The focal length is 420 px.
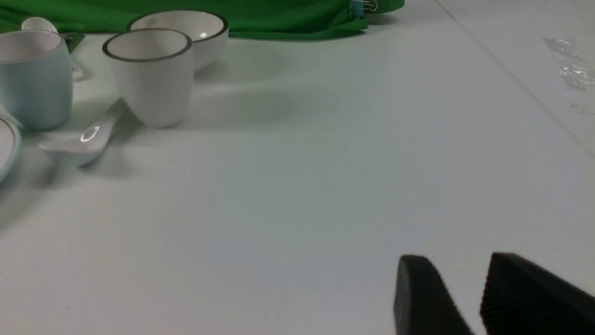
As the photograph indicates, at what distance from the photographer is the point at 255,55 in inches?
22.04

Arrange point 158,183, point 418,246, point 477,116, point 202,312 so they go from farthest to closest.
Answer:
1. point 477,116
2. point 158,183
3. point 418,246
4. point 202,312

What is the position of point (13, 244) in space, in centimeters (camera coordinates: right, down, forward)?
(-20.6, 4.9, 29.7)

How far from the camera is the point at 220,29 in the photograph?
49.3cm

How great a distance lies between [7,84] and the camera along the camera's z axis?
355 millimetres

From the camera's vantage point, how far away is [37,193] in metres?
0.338

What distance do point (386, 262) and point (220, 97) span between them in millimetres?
274

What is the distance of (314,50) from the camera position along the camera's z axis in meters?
0.578

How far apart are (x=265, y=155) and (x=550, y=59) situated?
17.52 inches

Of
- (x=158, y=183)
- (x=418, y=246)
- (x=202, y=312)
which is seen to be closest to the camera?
(x=202, y=312)

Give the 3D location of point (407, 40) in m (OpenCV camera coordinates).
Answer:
(0.148, -0.197, 0.618)

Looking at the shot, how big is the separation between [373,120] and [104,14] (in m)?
0.405

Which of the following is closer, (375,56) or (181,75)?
(181,75)

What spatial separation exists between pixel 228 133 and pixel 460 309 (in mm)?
260

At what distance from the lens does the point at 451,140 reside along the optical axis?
1.381 feet

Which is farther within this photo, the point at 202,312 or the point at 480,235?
the point at 480,235

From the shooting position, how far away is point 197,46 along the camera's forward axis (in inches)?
17.82

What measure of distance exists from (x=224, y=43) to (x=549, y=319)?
0.461 m

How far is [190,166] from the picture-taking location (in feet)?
1.226

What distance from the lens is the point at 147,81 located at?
0.369 m

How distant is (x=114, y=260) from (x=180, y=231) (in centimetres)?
4.7

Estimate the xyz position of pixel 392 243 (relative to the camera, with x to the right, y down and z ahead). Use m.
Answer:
(0.063, 0.051, 0.312)

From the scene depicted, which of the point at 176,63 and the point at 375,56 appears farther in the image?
the point at 375,56
